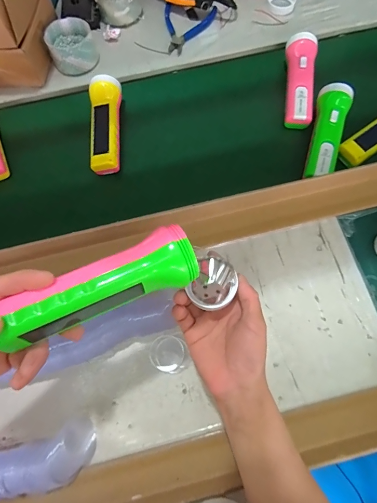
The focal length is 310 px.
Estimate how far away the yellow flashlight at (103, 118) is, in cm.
50.6
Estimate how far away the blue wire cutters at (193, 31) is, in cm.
59.1
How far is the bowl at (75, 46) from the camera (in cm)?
55.8
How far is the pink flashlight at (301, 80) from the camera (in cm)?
52.5
